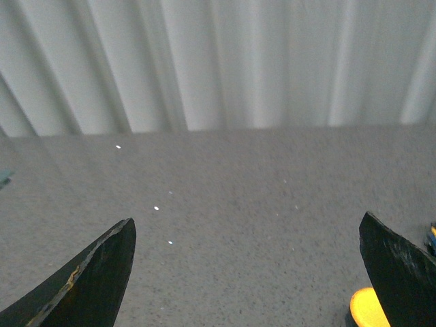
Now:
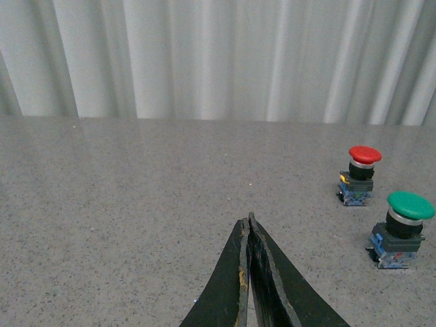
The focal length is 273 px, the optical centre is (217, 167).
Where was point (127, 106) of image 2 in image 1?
[176, 117]
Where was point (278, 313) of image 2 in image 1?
on the gripper
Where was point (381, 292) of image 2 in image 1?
out of view
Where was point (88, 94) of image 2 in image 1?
[139, 110]
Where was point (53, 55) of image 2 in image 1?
[102, 74]
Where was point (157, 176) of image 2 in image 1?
[213, 214]
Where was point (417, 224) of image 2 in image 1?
out of view
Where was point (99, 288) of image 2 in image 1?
out of view
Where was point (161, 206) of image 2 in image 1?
[219, 258]
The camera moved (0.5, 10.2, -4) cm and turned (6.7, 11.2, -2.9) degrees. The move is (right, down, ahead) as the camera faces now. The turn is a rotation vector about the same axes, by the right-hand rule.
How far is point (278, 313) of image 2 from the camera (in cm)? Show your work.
Same point in image 1: it moves with the camera, so can't triangulate
Depth ≈ 6.4 cm
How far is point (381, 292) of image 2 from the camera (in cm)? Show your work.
Same point in image 1: out of view, so can't triangulate
Depth ≈ 25.5 cm
